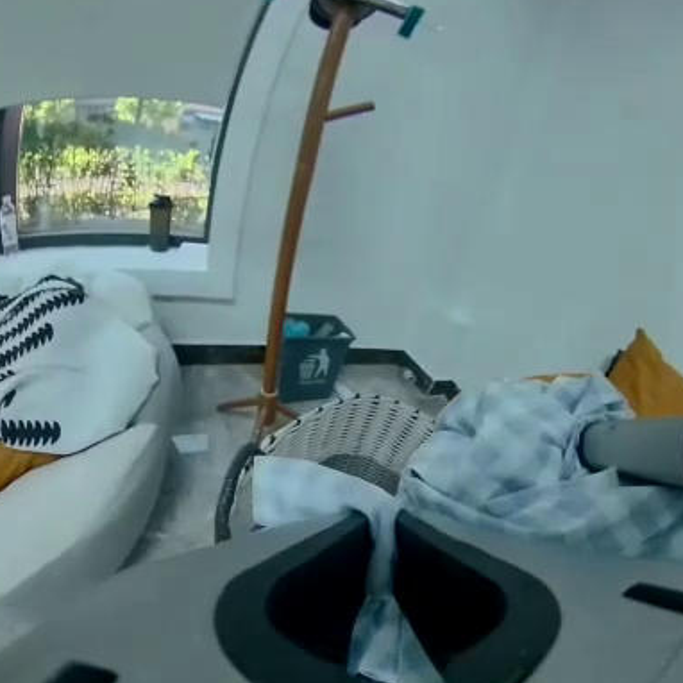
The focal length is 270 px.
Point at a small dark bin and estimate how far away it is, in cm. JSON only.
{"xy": [311, 360], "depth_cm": 86.4}
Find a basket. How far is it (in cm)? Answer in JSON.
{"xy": [367, 438], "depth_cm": 50.5}
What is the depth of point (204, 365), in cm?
91.0
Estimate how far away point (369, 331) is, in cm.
119.0
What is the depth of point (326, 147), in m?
0.686
